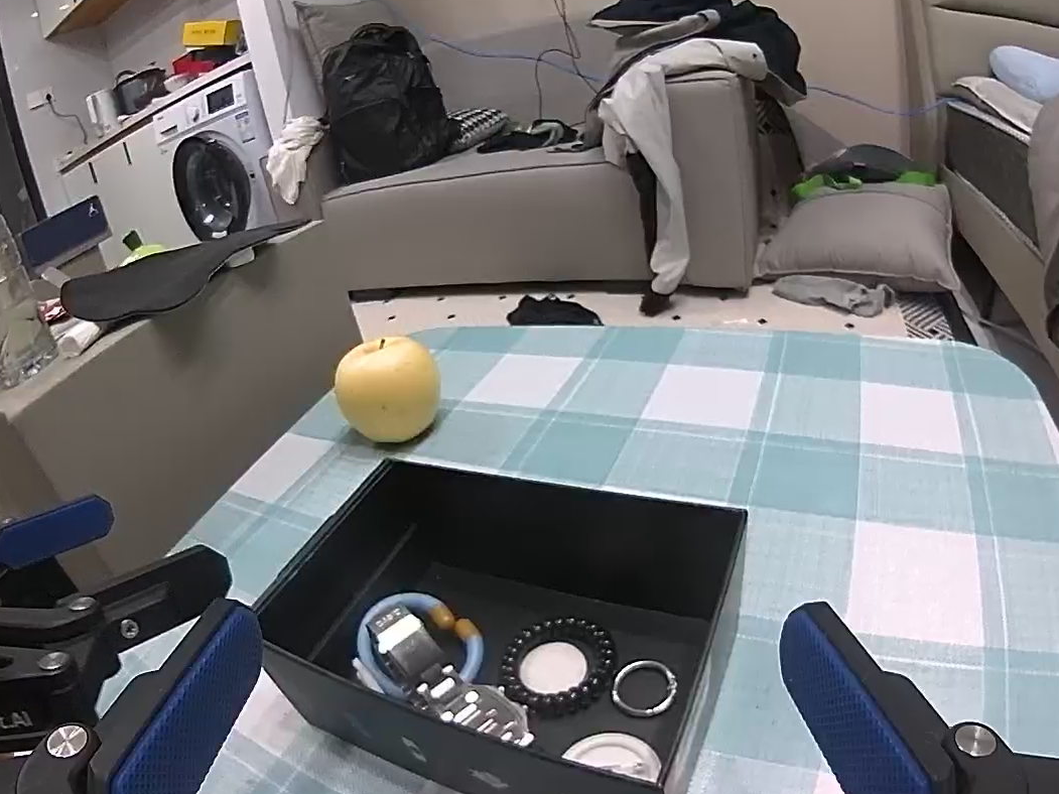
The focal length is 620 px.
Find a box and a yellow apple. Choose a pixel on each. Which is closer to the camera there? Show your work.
Box: pixel (508, 552), depth ≈ 30.0 cm
Yellow apple: pixel (385, 384), depth ≈ 40.6 cm
Depths: 30.0 < 40.6
Closer: box
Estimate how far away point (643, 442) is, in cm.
39.5
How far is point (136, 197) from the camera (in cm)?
225.4
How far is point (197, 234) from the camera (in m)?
2.118
